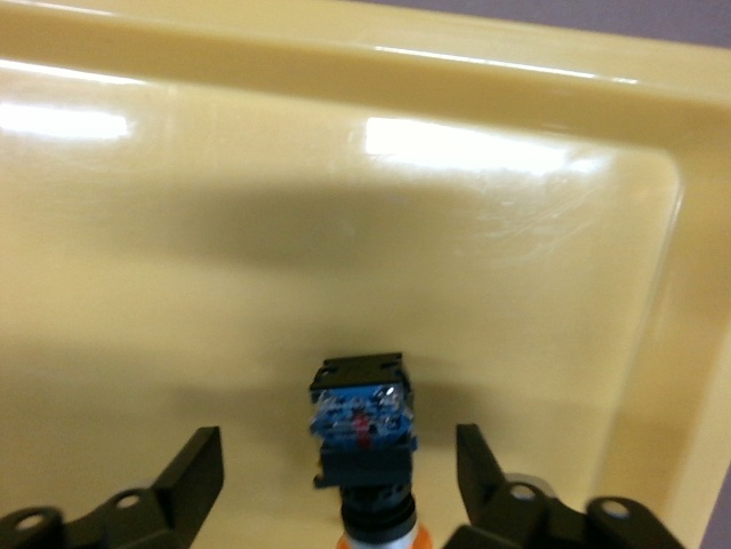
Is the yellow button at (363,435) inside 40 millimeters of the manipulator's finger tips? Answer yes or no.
yes
